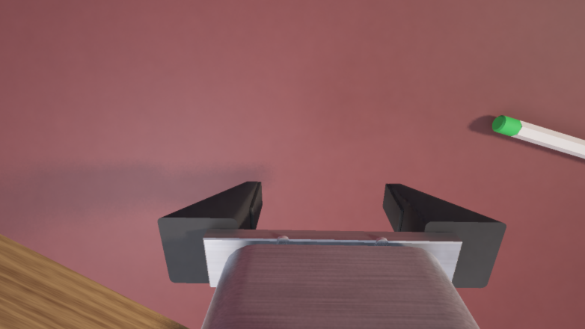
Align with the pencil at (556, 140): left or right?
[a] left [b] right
[b] right
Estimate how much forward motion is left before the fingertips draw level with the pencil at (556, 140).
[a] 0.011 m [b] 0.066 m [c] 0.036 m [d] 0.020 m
[c] 0.036 m
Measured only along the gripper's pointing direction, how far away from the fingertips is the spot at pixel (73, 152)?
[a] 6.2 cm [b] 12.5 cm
[a] 6.2 cm
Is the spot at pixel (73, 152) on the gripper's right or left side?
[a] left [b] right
[a] left
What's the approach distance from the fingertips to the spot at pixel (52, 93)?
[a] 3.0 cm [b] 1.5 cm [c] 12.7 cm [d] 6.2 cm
[d] 6.2 cm
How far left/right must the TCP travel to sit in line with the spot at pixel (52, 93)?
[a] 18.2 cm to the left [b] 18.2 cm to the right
[a] 18.2 cm to the left
